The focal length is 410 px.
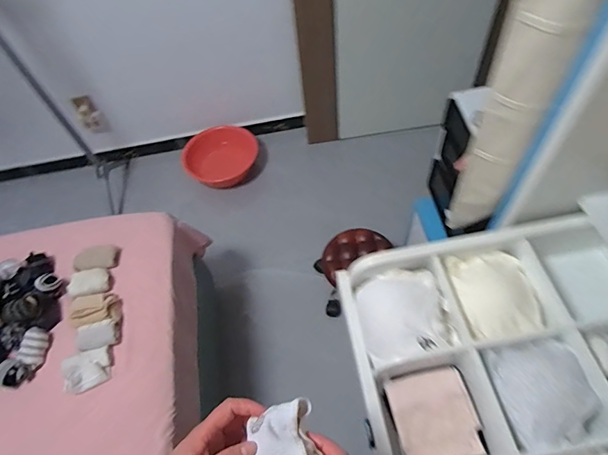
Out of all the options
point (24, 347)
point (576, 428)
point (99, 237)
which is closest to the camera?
point (576, 428)

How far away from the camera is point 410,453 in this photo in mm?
534

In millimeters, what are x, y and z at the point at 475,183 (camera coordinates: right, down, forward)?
(268, -69, 634)

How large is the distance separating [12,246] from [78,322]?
1.340 ft

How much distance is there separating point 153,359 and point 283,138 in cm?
136.1

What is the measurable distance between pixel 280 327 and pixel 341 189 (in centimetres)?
71.9

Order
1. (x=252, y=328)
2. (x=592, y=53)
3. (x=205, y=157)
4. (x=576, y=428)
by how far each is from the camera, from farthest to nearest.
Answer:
(x=205, y=157)
(x=252, y=328)
(x=576, y=428)
(x=592, y=53)

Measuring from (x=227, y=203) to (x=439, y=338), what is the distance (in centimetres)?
155.7

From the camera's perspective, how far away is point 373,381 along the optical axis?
580 mm

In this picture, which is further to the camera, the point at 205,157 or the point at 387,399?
the point at 205,157

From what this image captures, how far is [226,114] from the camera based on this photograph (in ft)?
7.115

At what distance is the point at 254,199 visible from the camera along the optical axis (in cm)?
200.1

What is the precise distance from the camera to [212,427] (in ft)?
1.375

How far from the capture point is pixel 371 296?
63.5 cm

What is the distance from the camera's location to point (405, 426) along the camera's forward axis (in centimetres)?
54.4

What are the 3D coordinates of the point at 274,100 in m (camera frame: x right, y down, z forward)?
(-0.153, -0.659, 2.110)

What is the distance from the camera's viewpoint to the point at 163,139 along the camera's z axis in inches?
86.04

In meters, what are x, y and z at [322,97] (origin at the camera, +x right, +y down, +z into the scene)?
(0.086, -0.612, 1.916)

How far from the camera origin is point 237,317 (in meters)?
1.741

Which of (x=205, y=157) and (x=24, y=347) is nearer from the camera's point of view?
(x=24, y=347)

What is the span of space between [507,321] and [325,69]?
58.53 inches

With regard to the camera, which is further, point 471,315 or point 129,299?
point 129,299

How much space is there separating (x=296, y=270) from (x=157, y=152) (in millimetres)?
1019
